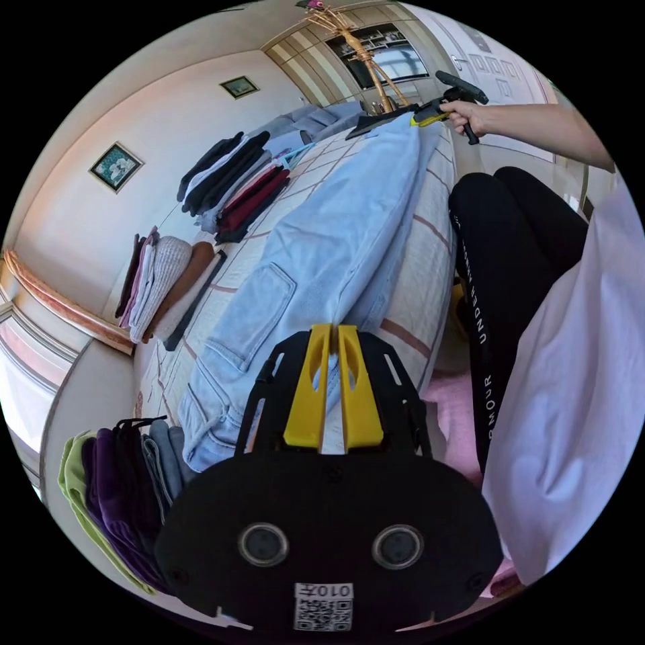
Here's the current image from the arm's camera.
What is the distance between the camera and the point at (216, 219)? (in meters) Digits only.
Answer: 0.616
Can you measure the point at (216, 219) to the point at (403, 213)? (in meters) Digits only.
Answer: 0.708
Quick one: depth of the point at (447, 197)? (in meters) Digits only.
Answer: 0.364
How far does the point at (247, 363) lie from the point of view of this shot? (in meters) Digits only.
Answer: 0.266
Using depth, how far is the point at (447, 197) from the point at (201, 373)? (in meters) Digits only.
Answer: 0.711
